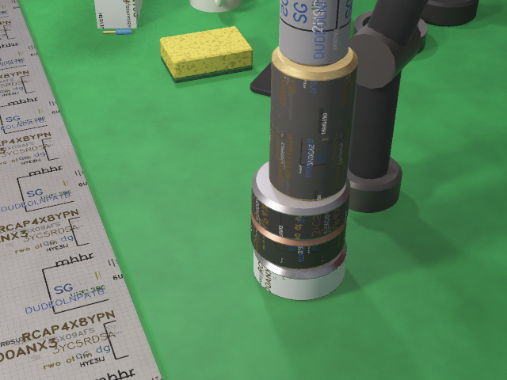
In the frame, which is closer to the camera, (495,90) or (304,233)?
(304,233)

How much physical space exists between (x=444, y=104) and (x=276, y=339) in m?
0.43

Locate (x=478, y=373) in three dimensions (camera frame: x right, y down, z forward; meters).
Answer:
(0.184, 0.150, 0.677)

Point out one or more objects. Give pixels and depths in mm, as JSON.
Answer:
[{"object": "sponge", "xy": [206, 54], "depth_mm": 1033}]

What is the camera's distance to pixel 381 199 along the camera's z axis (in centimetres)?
82.6

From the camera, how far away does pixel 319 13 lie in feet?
1.92

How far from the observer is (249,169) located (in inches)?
35.24

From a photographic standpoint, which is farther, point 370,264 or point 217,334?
point 370,264

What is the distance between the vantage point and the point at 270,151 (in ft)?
2.23

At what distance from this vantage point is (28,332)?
5.397 ft

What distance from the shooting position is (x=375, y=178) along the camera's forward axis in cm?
82.6

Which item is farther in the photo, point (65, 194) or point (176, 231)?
point (65, 194)

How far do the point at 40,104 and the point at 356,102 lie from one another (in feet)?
5.53

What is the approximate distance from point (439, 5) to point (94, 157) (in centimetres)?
54.0

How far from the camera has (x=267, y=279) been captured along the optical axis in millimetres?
736

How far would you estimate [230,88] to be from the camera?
102.9 centimetres

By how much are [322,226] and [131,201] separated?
245 mm

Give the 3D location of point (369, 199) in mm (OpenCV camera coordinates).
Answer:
(115, 10, 823)
